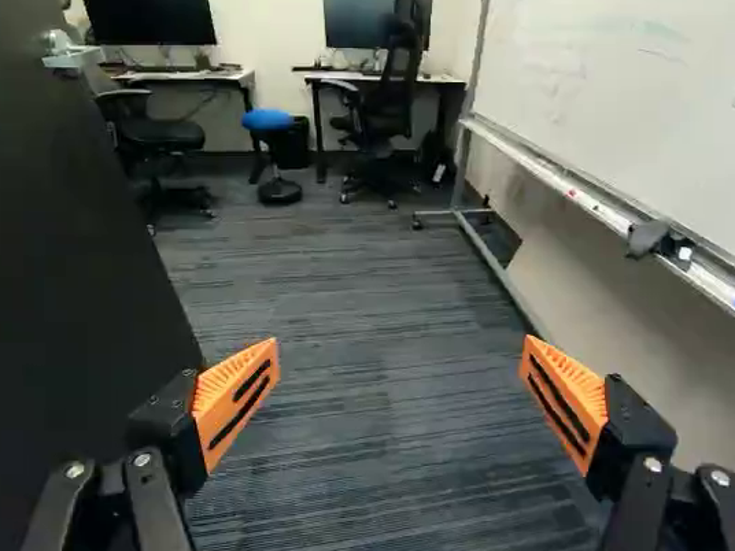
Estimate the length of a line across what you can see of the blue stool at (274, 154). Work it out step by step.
Real size ≈ 61.0 cm
Opposite edges: (274, 110), (274, 203)
Size in pixels = 203 - 110 = 93 px
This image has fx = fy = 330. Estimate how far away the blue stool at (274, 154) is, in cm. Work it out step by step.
Distance from the camera = focal length * real size / size in pixels = 330 * 61.0 / 93 = 216.5 cm
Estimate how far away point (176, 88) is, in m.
2.710
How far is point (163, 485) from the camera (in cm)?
9.7
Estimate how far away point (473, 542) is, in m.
0.829
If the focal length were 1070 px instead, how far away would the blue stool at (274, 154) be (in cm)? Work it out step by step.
Distance from the camera = focal length * real size / size in pixels = 1070 * 61.0 / 93 = 701.8 cm
